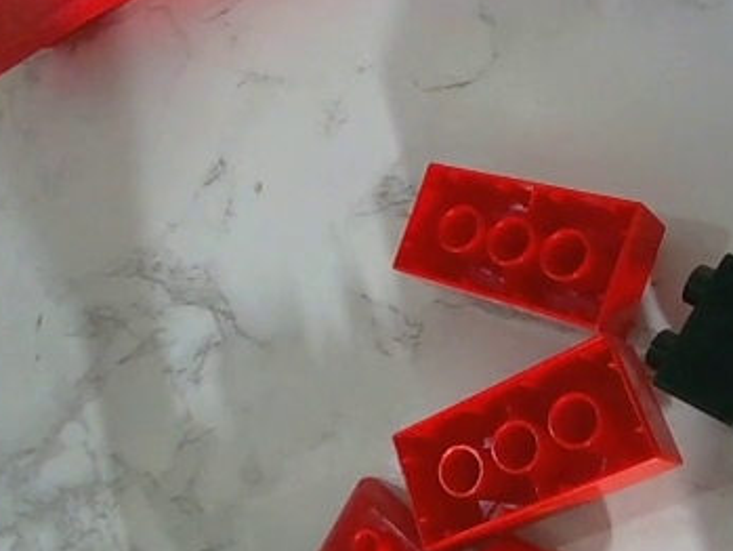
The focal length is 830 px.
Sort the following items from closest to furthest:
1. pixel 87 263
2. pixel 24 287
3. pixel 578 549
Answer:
pixel 578 549 < pixel 87 263 < pixel 24 287

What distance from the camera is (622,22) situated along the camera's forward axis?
0.769 feet

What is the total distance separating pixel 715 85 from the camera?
214mm

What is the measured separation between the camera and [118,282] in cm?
34.2

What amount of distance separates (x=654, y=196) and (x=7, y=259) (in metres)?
0.31

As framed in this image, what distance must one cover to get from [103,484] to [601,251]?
215 millimetres

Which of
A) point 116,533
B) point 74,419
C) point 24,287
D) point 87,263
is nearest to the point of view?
point 116,533

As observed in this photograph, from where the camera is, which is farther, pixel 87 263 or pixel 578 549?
pixel 87 263

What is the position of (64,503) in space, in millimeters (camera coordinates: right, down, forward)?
(-122, 92, 327)

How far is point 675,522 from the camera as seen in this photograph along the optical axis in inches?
7.52

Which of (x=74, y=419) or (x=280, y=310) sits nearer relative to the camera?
(x=280, y=310)

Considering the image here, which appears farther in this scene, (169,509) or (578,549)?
(169,509)

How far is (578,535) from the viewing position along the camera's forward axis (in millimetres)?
203

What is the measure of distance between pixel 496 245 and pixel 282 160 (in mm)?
112

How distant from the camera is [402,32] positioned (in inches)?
11.16

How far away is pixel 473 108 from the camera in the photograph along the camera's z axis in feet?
0.84

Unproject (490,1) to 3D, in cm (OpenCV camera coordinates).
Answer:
(3.9, -8.6, 26.4)

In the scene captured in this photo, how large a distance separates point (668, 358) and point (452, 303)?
83 mm

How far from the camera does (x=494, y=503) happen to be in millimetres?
200

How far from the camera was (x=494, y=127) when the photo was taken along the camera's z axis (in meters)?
0.25

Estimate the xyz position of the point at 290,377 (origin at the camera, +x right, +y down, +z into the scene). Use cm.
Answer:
(-2.5, 3.4, 27.4)

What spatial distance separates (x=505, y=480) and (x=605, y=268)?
57 millimetres

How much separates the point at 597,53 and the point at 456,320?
3.36 inches
